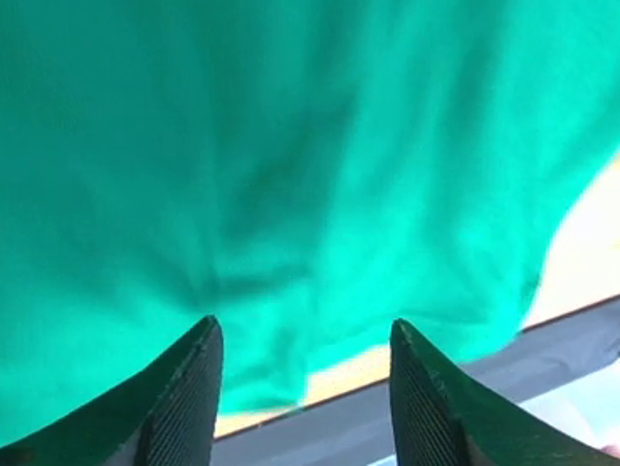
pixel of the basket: Not visible.
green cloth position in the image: (182, 86)
